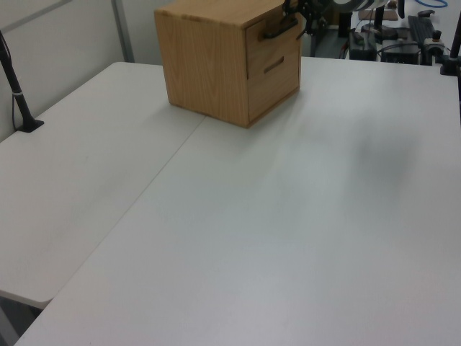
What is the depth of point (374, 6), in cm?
109.5
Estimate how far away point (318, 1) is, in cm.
120.5
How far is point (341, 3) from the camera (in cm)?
105.1
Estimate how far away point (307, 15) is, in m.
1.274
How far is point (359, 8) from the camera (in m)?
1.060
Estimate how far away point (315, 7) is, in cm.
122.1
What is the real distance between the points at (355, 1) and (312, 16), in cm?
25.0
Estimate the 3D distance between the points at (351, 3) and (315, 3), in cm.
19.2
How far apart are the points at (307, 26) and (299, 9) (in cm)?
5.5
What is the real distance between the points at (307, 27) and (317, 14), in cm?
5.0
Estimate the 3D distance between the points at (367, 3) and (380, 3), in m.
0.062
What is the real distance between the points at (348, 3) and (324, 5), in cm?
18.4
